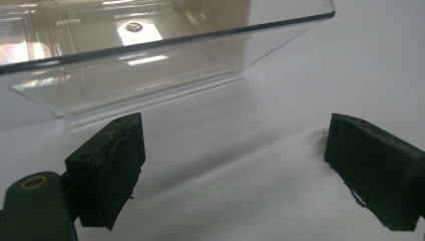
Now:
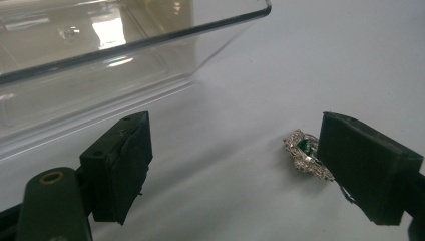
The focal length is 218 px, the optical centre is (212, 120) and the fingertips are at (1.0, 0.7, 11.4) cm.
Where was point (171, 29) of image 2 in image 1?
[223, 27]
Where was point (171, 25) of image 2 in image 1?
[224, 23]
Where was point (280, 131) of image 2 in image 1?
[317, 126]
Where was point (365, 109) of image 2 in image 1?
[393, 115]
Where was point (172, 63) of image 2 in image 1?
[224, 59]
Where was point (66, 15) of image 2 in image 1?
[129, 13]
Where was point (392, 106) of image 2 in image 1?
[420, 115]
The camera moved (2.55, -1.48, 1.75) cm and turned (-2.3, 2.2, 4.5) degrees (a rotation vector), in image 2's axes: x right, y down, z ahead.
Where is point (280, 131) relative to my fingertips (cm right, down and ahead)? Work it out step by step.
Same point in image 1: (317, 126)
Lens distortion: small
Corrected for the turn = (317, 126) rotated by (2.3, -2.2, -4.5) degrees = (307, 109)
Parallax in x = 307 - 280 = 27 px
Pixels from centre = 307 - 212 = 95 px
Depth = (focal length * move right - pixels from centre * move ahead) / parallax = (218 * 2.55 - 95 * 1.75) / 27 = (555.9 - 166.25) / 27 = 389.65 / 27 = 14.4 cm
Right of the camera = (x - centre x) * depth / focal length = (280 - 212) * 14.4 / 218 = 4.5 cm
Down from the camera = (y - centre y) * depth / focal length = (131 - 120) * 14.4 / 218 = 0.7 cm
From the fingertips = (right, down, depth) - fingertips = (4.5, 0.7, 14.4) - (1.0, 0.7, 11.4) = (3.5, 0.0, 3.0) cm
Would the fingertips close on that exact spot? no
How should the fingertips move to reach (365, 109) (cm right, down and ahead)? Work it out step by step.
Same point in image 1: (393, 115)
Lens distortion: small
Corrected for the turn = (393, 115) rotated by (2.3, -2.2, -4.5) degrees = (379, 93)
Parallax in y = 93 - 109 = -16 px
Pixels from centre = 93 - 120 = -27 px
Depth = (focal length * move down - pixels from centre * move ahead) / parallax = (218 * (-1.48) - (-27) * 1.75) / (-16) = (-322.64 - (-47.25)) / (-16) = -275.39 / (-16) = 17.2 cm
Right of the camera = (x - centre x) * depth / focal length = (365 - 212) * 17.2 / 218 = 12.1 cm
Down from the camera = (y - centre y) * depth / focal length = (109 - 120) * 17.2 / 218 = -0.9 cm
From the fingertips = (right, down, depth) - fingertips = (12.1, -0.9, 17.2) - (1.0, 0.7, 11.4) = (11.1, -1.6, 5.8) cm
Would the fingertips close on that exact spot? no
